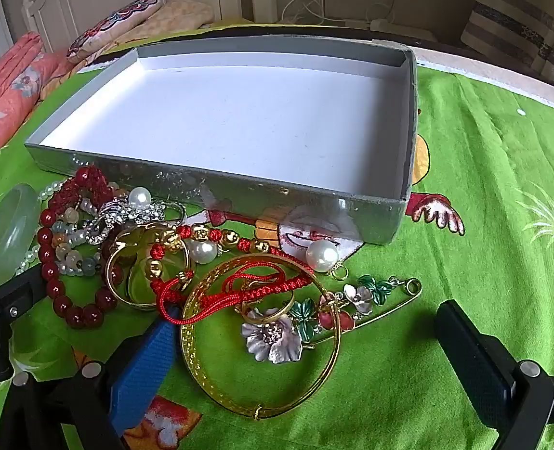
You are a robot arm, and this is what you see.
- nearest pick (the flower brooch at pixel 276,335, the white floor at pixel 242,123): flower brooch
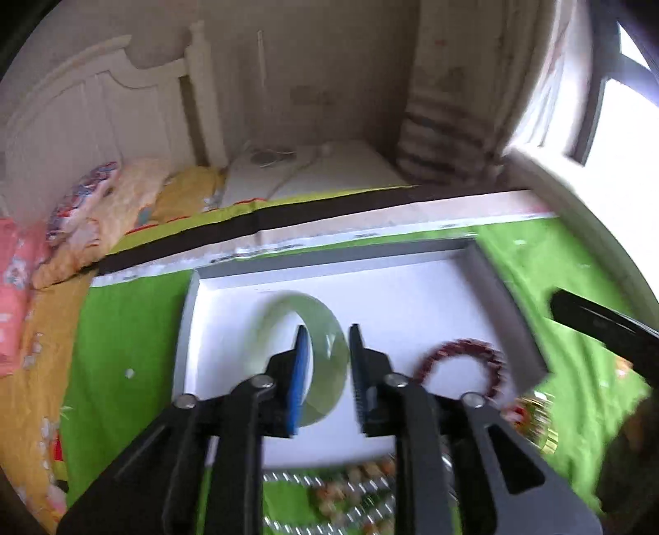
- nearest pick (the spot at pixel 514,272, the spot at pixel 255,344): spot at pixel 255,344
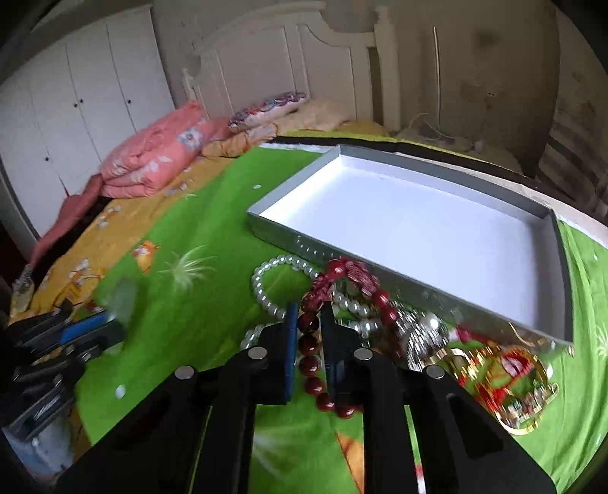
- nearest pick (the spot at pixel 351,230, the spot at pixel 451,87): spot at pixel 351,230
